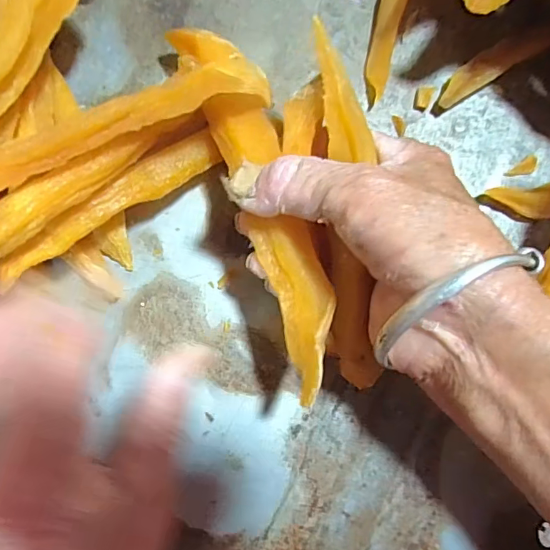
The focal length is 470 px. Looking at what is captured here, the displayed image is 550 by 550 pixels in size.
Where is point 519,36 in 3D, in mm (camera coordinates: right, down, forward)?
(119, -116, 259)

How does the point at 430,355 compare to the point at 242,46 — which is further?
the point at 242,46

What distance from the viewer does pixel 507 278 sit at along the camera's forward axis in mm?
154

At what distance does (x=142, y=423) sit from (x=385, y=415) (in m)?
0.14

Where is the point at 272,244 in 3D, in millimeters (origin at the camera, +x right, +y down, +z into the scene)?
(-1, -12, 198)

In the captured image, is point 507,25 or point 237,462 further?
point 507,25

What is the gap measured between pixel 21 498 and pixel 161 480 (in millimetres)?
47

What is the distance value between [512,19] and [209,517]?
294 mm

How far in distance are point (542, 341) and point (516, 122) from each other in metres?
0.15

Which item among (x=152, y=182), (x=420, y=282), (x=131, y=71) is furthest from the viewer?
(x=131, y=71)

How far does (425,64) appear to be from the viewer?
10.28 inches

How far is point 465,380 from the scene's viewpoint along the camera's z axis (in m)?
0.16

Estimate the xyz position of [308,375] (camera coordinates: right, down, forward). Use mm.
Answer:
(13, 40, 187)

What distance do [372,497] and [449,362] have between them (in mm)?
104

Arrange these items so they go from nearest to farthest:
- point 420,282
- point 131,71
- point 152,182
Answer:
point 420,282, point 152,182, point 131,71

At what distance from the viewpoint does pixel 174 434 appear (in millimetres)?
147

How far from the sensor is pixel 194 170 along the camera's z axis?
0.746 ft

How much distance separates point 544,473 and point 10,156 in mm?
218

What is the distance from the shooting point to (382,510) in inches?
9.01

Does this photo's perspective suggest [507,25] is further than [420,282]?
Yes

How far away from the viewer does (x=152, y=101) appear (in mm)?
187

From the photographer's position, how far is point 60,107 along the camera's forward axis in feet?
0.76

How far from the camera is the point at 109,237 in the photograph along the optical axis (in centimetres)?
22.8
